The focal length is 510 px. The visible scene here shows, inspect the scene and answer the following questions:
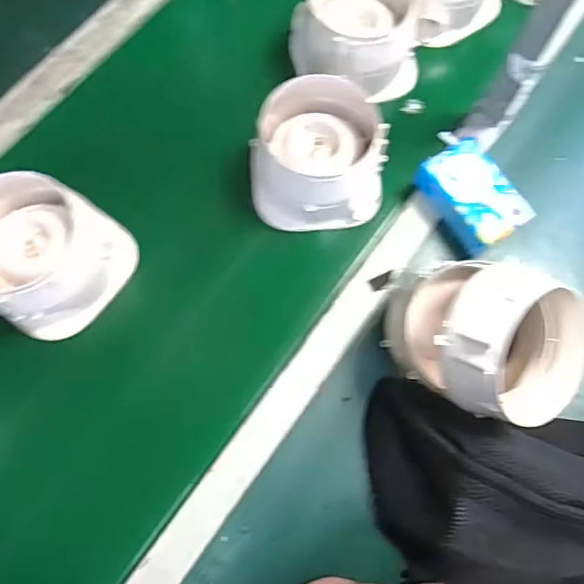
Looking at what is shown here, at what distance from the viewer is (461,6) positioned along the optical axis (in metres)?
0.586

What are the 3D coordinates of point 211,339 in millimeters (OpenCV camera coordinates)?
(-91, 53, 585)

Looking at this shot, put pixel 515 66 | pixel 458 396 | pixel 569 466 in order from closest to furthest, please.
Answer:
pixel 458 396 < pixel 569 466 < pixel 515 66

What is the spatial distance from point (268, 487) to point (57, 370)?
0.241 m

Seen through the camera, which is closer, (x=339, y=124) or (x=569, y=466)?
(x=569, y=466)

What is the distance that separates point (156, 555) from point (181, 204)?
0.343 metres

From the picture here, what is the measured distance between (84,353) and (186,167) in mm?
225

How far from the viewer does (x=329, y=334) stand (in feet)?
1.696

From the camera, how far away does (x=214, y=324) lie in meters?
0.587

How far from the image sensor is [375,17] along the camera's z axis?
55.6cm

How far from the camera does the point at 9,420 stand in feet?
1.697

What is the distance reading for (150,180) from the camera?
1.831 ft

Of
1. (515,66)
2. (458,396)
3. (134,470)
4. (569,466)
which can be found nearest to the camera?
(458,396)

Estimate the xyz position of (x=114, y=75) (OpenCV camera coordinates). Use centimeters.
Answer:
(-20.9, -25.5, 60.3)

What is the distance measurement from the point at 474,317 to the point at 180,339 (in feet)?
1.069

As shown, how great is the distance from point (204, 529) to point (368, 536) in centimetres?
14.8

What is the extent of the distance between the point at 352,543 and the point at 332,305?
0.221 meters

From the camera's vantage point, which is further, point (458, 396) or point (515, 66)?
point (515, 66)

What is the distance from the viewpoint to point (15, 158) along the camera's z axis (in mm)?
560

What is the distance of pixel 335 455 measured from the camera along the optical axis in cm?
48.9

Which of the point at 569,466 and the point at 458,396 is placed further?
the point at 569,466

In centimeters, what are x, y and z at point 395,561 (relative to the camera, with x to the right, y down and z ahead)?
(9.0, 23.4, 44.7)

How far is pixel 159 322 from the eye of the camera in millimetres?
559
